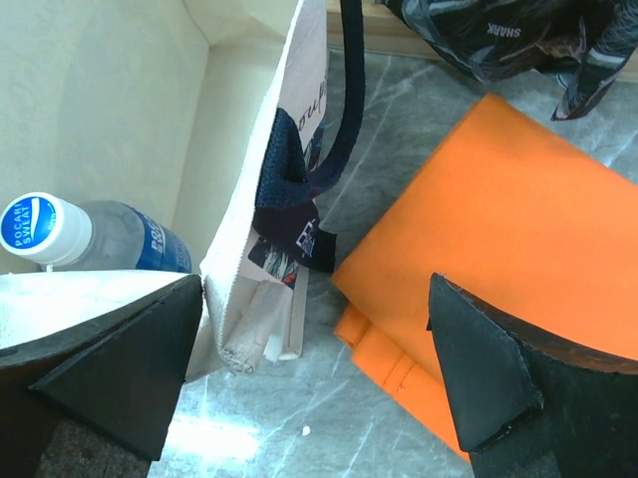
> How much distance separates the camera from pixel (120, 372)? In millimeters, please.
94 mm
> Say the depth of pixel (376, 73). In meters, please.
0.436 m
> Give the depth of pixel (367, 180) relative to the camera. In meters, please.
0.398 m
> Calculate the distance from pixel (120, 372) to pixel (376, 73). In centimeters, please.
41.8 cm
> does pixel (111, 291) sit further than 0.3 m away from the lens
nope
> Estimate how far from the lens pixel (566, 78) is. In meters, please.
0.358 m
